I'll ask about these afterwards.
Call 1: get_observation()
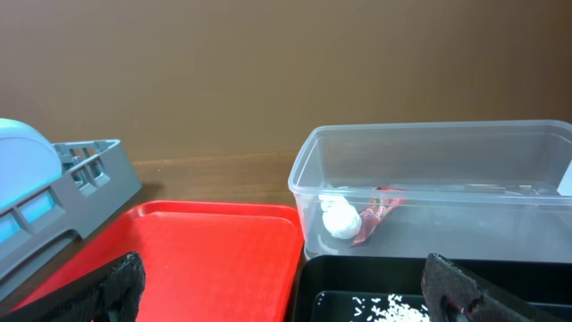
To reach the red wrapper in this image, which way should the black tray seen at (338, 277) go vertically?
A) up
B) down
A
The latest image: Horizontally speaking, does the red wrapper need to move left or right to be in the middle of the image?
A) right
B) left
B
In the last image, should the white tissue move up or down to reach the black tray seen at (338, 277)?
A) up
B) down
B
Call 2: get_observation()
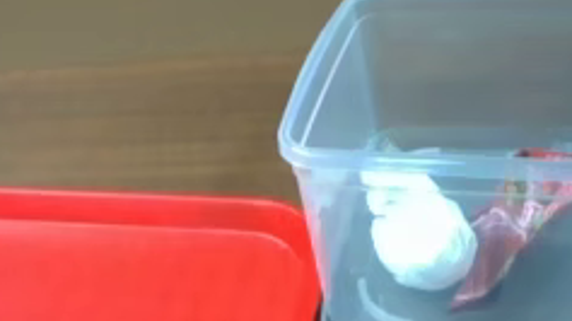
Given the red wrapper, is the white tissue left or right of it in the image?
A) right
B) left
B
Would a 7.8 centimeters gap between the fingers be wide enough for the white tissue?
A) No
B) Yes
B
